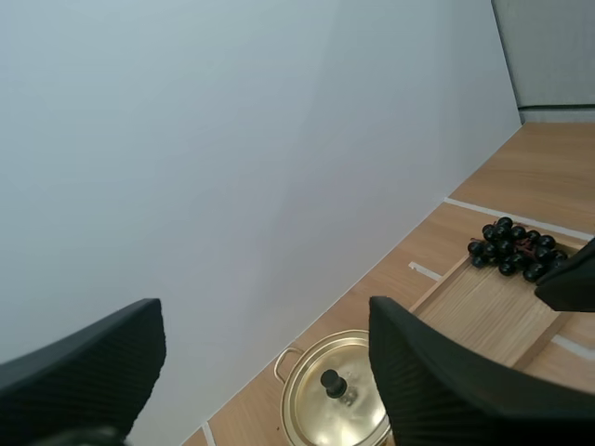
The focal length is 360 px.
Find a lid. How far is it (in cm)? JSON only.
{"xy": [331, 404], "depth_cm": 43.3}
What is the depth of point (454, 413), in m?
0.06
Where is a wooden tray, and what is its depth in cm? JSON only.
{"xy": [490, 311], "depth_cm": 49.0}
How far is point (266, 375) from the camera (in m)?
0.62
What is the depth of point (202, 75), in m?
0.46
